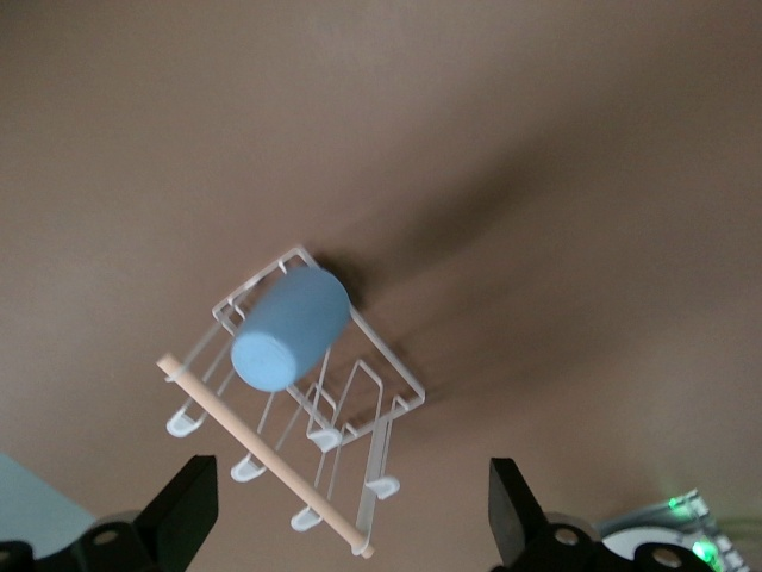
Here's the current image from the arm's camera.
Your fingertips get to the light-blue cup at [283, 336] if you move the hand 65 mm left, 13 mm up and 181 mm forward.
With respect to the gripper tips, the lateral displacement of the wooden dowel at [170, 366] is 147 mm left.
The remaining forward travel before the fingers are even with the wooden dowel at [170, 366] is 173 mm.
